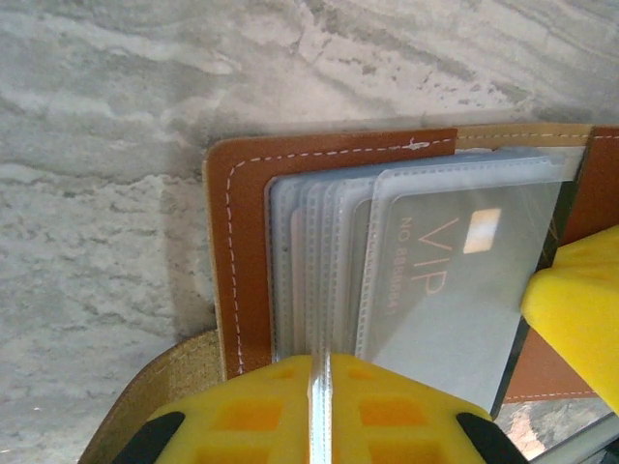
From where this photo was taken, how far away is the card holder near 243,252? Use millimetres. -> 75mm.
I want to know how far the point at 491,244 is from the card holder near 243,252. Use millimetres. -> 59mm.
Guess how far the point at 298,92 is from the lens. Use millimetres. -> 71mm.
How far from the point at 42,396 is the point at 452,159? Use millimetres. -> 97mm.
Distance of the point at 491,244 from the lens? Use millimetres. -> 91mm.
How far off is the point at 257,350 from whoever took this picture? Use millimetres. -> 85mm.
